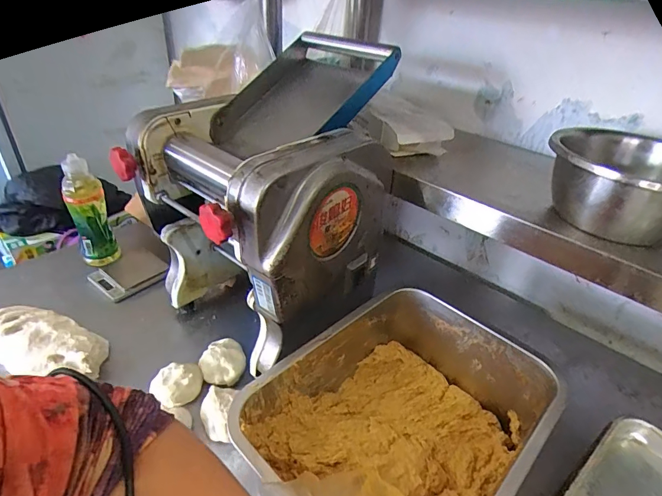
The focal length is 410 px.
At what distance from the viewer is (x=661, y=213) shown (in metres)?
0.459

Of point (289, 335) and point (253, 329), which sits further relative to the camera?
point (253, 329)

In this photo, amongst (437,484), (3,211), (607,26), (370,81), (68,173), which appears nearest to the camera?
(437,484)

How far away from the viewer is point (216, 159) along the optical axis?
0.524m

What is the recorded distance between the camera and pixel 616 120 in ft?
2.138

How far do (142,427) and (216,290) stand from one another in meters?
0.521

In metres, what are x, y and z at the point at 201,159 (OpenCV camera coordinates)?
(-0.169, -0.116, 0.533)

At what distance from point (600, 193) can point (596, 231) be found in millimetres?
47

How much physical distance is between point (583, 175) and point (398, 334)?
1.137 ft

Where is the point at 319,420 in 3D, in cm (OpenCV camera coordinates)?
(-1.5, 22.1, 52.2)

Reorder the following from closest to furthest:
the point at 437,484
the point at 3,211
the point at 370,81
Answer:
the point at 437,484
the point at 370,81
the point at 3,211

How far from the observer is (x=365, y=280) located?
0.679m

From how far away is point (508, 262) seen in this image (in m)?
0.849

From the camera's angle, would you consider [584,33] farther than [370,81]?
Yes

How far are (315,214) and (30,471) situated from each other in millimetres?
337

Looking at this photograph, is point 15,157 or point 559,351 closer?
point 559,351

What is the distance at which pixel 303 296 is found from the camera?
0.534 metres

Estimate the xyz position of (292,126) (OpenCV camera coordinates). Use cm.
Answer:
(-6.6, -20.9, 69.8)

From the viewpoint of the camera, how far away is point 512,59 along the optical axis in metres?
0.722

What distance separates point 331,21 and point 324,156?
0.527 metres

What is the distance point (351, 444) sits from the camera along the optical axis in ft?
1.635

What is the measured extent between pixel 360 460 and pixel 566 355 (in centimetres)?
47.2

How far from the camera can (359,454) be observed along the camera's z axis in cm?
48.4
